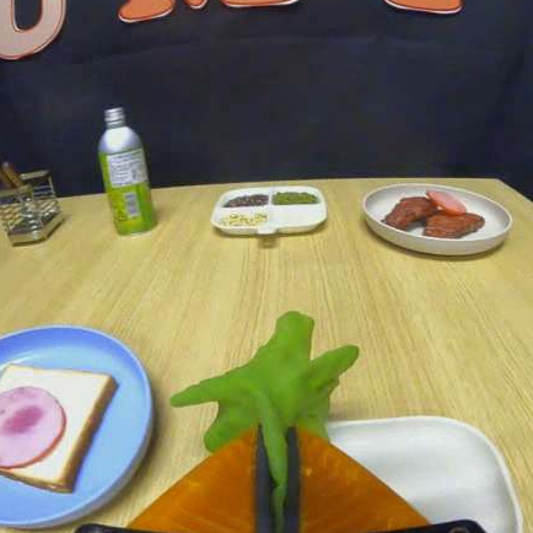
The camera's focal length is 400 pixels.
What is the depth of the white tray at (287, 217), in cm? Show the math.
Physical size: about 16.8 cm
Opposite edges: (213, 210), (327, 210)
Size in the image = 327 - 213 = 114 px
Distance from the camera = focal length * physical size / size in the image = 400 * 16.8 / 114 = 58.9 cm
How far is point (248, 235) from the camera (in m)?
0.538
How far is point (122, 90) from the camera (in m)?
0.736
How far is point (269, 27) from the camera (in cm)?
63.9
